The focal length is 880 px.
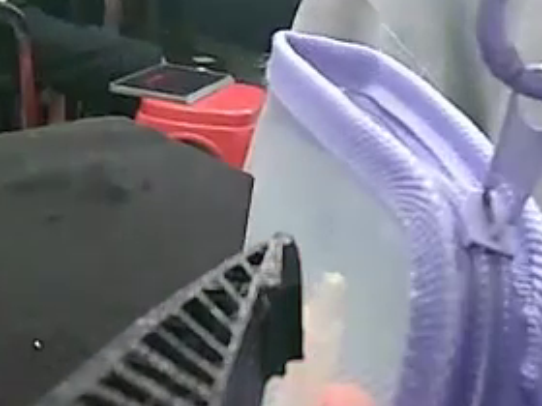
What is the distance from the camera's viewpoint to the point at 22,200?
585 millimetres

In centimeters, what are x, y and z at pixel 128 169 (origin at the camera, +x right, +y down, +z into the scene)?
(-10.1, -2.5, 64.2)

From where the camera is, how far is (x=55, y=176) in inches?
24.50

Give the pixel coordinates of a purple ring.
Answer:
(490,22)

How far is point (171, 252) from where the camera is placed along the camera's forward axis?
21.18 inches

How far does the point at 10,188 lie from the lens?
60.2cm

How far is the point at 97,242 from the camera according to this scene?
1.776 ft

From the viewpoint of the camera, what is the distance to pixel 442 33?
2.211 feet

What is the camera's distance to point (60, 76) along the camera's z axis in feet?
6.301

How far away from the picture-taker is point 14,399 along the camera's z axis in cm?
41.1

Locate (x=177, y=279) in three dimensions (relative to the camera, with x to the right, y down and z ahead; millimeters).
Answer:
(-52, 42, 509)
